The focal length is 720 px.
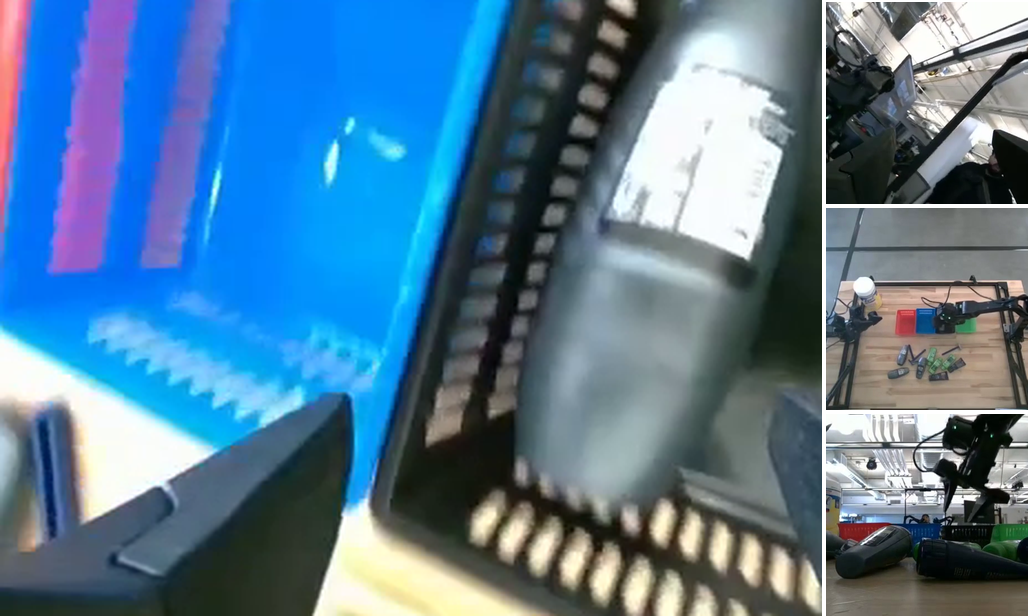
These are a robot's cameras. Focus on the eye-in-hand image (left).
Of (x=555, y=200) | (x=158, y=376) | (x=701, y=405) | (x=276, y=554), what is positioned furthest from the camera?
(x=158, y=376)

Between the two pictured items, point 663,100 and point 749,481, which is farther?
point 749,481

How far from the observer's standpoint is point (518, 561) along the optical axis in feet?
0.475

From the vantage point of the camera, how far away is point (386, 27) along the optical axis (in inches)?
7.66

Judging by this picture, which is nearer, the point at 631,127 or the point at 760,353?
the point at 631,127

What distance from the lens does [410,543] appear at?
0.495 ft

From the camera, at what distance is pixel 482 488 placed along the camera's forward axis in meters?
0.160

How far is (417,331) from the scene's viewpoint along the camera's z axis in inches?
5.52

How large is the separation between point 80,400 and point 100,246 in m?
0.086

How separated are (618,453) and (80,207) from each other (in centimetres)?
15.1

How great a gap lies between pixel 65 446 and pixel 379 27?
0.596ft

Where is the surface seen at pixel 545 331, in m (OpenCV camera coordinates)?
(0.028, 0.005, 0.149)

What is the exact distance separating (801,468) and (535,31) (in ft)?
0.281

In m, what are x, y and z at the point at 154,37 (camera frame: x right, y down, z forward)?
(-0.066, -0.071, 0.199)

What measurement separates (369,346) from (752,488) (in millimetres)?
108

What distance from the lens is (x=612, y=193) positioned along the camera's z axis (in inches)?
5.45

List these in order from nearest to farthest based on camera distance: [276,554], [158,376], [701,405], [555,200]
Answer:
1. [276,554]
2. [701,405]
3. [555,200]
4. [158,376]

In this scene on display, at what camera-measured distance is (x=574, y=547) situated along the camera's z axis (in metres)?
0.148

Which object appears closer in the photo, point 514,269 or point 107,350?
point 514,269

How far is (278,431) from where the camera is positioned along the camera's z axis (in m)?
0.094

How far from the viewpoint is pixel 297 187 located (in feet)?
0.703

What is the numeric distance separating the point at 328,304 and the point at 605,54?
0.347 feet

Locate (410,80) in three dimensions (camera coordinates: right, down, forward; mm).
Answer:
(1, -60, 193)
